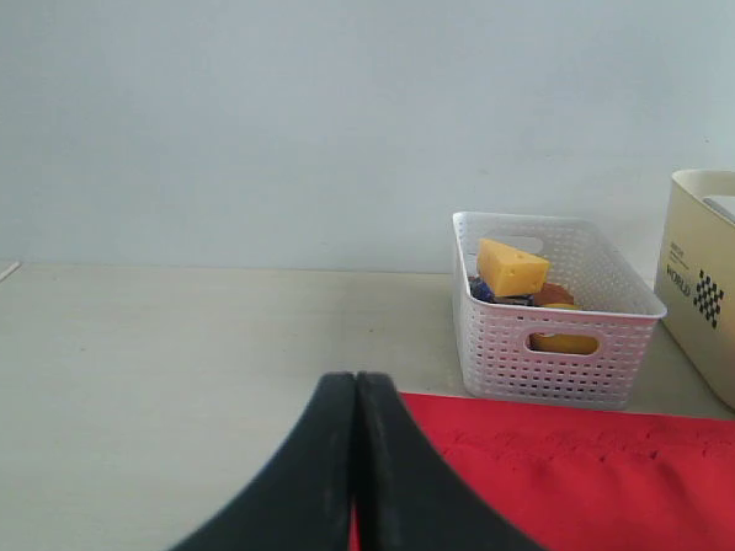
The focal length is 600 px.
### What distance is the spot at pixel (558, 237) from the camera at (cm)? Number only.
62.2

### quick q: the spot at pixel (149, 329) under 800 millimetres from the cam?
Yes

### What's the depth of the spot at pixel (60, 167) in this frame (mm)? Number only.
634

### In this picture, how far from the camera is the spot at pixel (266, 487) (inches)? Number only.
3.0

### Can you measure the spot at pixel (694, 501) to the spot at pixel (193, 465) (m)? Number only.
0.317

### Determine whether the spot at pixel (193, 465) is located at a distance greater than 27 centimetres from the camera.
Yes

